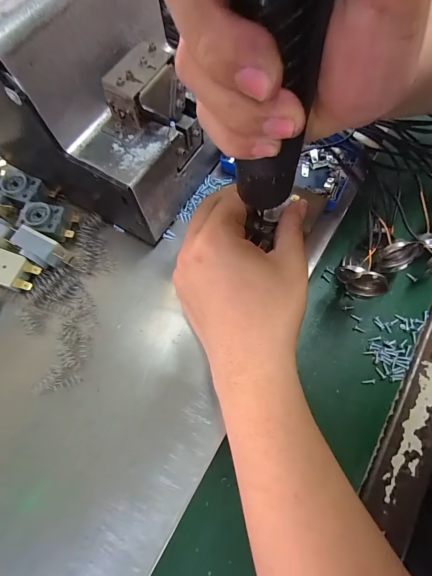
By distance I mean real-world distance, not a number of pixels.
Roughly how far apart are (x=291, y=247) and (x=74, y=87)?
6.70 inches

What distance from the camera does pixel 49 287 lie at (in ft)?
0.791

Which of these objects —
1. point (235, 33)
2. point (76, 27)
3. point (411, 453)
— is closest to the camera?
point (235, 33)

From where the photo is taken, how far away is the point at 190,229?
19.2 cm

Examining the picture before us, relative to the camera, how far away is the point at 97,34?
6.88 inches

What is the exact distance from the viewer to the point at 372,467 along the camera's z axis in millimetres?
214

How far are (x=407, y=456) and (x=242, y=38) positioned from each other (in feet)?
0.879

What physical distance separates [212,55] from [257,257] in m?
0.104

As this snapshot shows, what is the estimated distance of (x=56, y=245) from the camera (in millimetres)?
235

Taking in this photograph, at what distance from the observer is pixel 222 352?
0.178m

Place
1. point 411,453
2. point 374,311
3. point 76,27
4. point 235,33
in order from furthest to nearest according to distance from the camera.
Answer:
1. point 374,311
2. point 411,453
3. point 76,27
4. point 235,33

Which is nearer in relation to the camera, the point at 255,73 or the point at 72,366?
the point at 255,73

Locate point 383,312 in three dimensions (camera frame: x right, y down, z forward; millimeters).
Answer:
(143, 21, 253)

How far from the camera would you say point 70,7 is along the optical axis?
0.156m

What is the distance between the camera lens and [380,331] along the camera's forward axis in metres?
0.248

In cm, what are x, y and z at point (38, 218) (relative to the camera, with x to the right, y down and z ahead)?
(-15.1, -5.9, 25.1)

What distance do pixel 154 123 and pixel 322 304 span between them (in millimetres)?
193

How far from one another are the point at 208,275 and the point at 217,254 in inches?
0.54

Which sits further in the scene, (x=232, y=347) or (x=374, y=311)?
(x=374, y=311)

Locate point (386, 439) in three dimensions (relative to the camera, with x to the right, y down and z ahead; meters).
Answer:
(0.127, 0.113, 0.220)

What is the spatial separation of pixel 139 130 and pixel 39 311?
160 mm

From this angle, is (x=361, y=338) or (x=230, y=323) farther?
(x=361, y=338)

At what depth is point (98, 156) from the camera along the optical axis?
0.194 m
